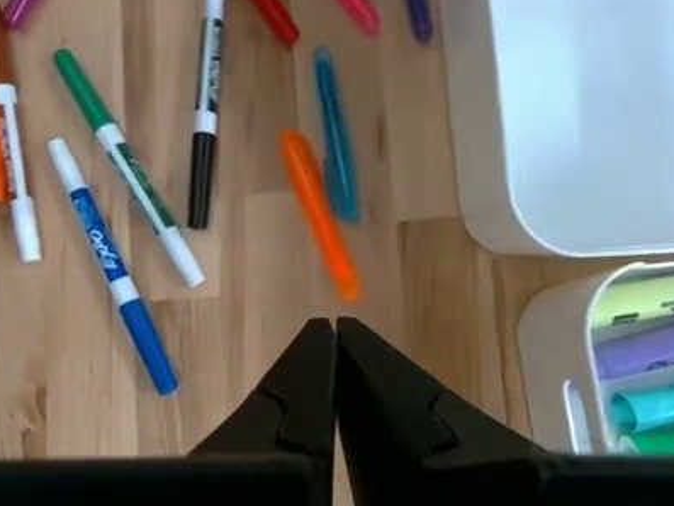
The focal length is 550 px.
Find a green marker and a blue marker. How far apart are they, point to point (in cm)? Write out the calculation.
Green marker: at (99, 118), depth: about 27.1 cm
Blue marker: at (102, 247), depth: about 26.2 cm
Offset in the image plane: about 6.4 cm
Depth offset = 27.1 - 26.2 = 0.9 cm
Distance = sqrt(offset in the image plane^2 + depth offset^2) = sqrt(6.4^2 + 0.9^2) = 6.5 cm
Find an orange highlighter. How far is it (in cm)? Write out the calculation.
Pixel: (299, 158)
Opposite edges: (288, 131), (350, 301)
Size in the image = sqrt((350 - 288)^2 + (301 - 131)^2) = 181 px
True size: about 8.8 cm
Distance from the camera = focal length * true size / size in the image = 550 * 8.8 / 181 = 26.7 cm
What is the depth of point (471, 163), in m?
0.239
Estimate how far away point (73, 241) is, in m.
0.273
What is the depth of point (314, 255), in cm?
26.9
